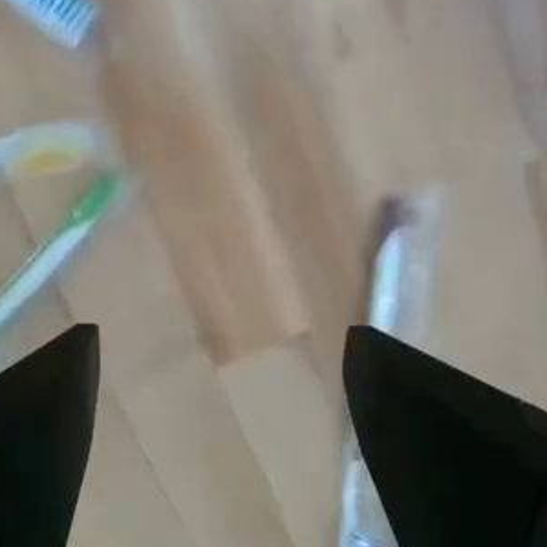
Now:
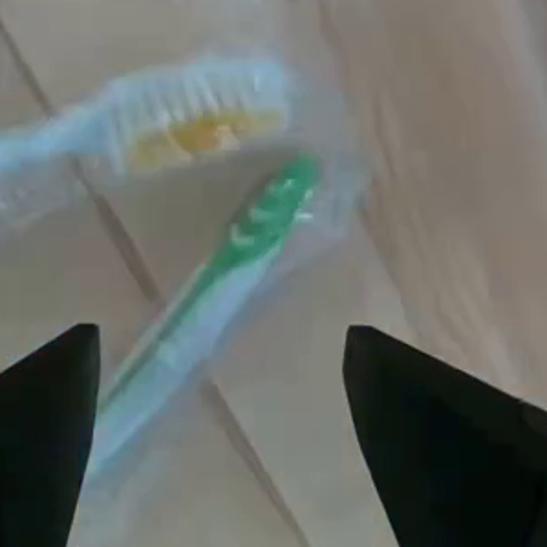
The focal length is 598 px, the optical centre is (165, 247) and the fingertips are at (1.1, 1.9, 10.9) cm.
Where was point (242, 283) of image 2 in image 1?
[76, 235]
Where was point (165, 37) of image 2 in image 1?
[42, 109]
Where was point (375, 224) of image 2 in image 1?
[147, 208]
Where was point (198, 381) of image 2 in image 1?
[49, 285]
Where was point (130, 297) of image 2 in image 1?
[17, 241]
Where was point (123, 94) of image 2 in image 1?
[21, 136]
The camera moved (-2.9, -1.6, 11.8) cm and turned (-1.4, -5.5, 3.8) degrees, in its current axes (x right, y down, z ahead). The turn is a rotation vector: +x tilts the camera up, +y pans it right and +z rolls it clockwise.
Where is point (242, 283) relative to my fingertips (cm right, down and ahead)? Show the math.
Match in image 1: (76, 235)
Lens distortion: small
Corrected for the turn = (76, 235) rotated by (1.4, 5.5, -3.8) degrees = (133, 225)
Disparity in x = 133 − 242 = -109 px
Pixels from centre = 133 − 165 = -32 px
Depth = (focal length × move right − pixels from centre × move ahead) / disparity = (598 × (-2.9) − (-32) × 11.8) / (-109) = (-1734.2 − (-377.6)) / (-109) = -1356.6 / (-109) = 12.4 cm
Right of the camera = (x − centre x) × depth / focal length = (242 − 165) × 12.4 / 598 = 1.6 cm
Down from the camera = (y − centre y) × depth / focal length = (283 − 247) × 12.4 / 598 = 0.7 cm
From the fingertips = (right, down, depth) − fingertips = (1.6, 0.7, 12.4) − (1.1, 1.9, 10.9) = (0.5, -1.2, 1.5) cm
If I closed now, would that point be between the fingertips? no
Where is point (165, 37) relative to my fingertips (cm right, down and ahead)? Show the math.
Match in image 1: (42, 109)
Lens distortion: small
Corrected for the turn = (42, 109) rotated by (1.4, 5.5, -3.8) degrees = (91, 102)
Disparity in x = 91 − 165 = -74 px
Pixels from centre = 91 − 165 = -74 px
Depth = (focal length × move right − pixels from centre × move ahead) / disparity = (598 × (-2.9) − (-74) × 11.8) / (-74) = (-1734.2 − (-873.2)) / (-74) = -861 / (-74) = 11.6 cm
Right of the camera = (x − centre x) × depth / focal length = (165 − 165) × 11.6 / 598 = 0.0 cm
Down from the camera = (y − centre y) × depth / focal length = (37 − 247) × 11.6 / 598 = -4.1 cm
From the fingertips = (right, down, depth) − fingertips = (0.0, -4.1, 11.6) − (1.1, 1.9, 10.9) = (-1.1, -6.0, 0.7) cm
If I closed now, would that point be between the fingertips? no
